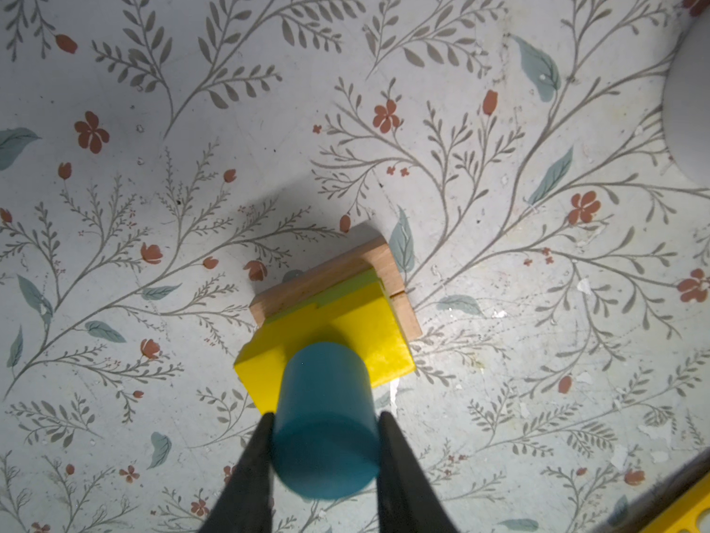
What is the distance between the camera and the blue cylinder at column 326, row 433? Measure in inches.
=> 3.1 in.
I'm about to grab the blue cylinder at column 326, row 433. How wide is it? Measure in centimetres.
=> 2.6 cm.
